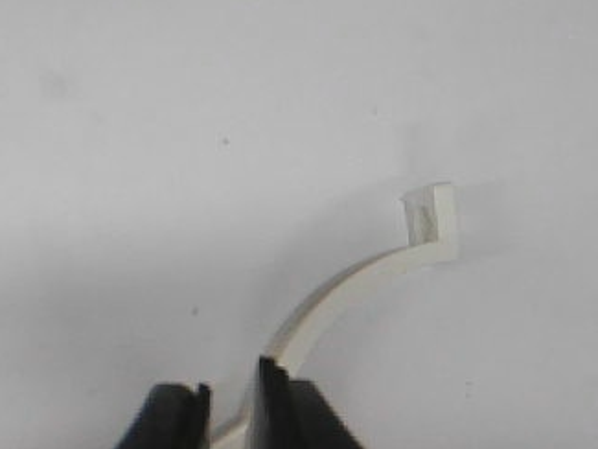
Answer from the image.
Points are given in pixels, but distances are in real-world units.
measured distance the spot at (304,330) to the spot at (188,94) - 2.8 in
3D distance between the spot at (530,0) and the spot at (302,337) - 4.9 in
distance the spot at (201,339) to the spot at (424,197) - 2.8 in
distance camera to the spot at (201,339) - 9.4 in
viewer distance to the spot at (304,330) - 9.0 in
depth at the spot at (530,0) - 10.8 in
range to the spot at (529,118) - 10.6 in
